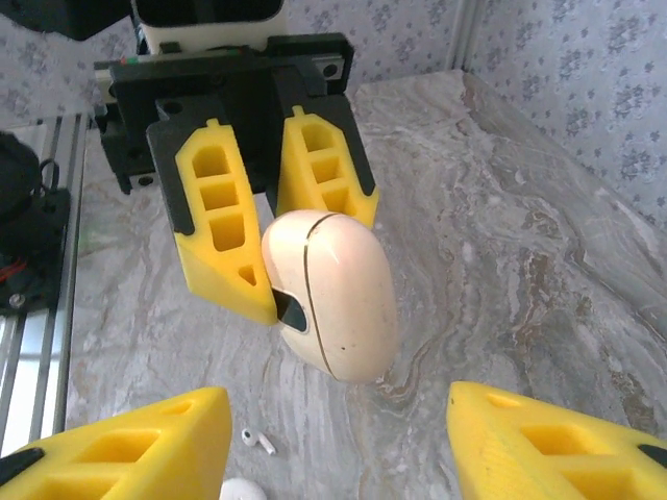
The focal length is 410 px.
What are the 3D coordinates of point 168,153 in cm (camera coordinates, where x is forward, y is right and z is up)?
(12.4, -5.1, 2.9)

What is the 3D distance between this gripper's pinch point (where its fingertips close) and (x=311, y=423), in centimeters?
29.4

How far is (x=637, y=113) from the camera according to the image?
515 mm

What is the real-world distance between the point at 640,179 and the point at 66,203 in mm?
759

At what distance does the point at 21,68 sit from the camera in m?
0.60

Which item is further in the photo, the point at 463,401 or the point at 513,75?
the point at 513,75

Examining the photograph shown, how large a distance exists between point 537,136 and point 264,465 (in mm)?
621

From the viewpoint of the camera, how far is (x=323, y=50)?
163 mm

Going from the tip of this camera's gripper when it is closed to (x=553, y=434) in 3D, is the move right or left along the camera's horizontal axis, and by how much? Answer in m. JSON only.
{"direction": "right", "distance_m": 0.038}

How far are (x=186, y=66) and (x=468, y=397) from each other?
135mm

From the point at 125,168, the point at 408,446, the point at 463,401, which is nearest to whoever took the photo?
the point at 463,401

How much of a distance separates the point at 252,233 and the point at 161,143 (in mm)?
40

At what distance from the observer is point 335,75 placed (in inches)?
6.67

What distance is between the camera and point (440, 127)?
67.3 cm

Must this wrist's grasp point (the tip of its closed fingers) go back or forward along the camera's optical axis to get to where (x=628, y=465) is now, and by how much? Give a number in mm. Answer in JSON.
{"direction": "back", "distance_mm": 36}

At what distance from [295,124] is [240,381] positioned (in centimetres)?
30.4

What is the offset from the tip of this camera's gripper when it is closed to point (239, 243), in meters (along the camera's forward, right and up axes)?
(0.037, -0.032, 0.038)

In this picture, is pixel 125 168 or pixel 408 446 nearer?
pixel 125 168

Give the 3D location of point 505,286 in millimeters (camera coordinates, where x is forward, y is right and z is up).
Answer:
(460, 193, -43)

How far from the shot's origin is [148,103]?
139 mm

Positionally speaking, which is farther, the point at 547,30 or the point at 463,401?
the point at 547,30

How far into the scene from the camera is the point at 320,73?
0.521ft

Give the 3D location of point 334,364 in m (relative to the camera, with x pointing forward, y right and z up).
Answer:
(0.108, 0.000, -0.030)

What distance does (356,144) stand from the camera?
151 millimetres

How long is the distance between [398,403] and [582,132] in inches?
19.63

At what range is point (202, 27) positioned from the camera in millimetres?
147

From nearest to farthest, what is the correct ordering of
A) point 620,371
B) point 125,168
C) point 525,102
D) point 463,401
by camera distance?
point 463,401
point 125,168
point 620,371
point 525,102
